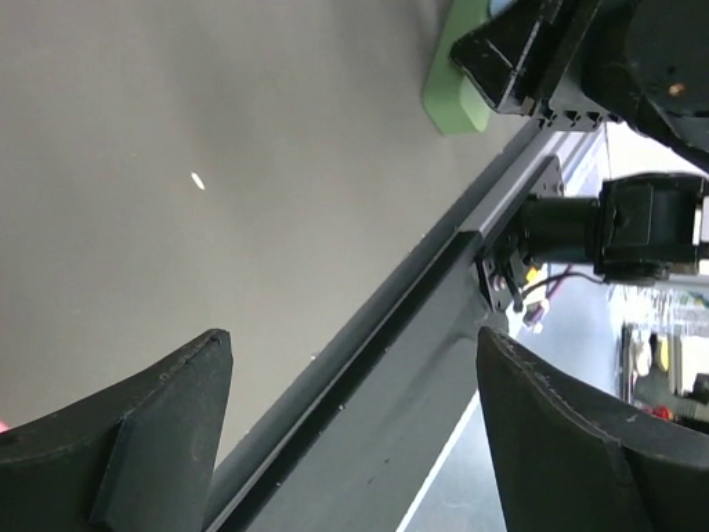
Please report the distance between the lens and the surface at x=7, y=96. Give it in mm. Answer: 172 millimetres
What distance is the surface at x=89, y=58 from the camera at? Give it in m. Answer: 0.191 metres
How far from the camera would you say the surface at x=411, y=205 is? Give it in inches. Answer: 14.5 inches
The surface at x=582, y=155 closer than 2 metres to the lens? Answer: Yep
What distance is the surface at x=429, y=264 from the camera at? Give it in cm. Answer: 41.5 centimetres
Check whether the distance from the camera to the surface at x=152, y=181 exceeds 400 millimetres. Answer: Nope
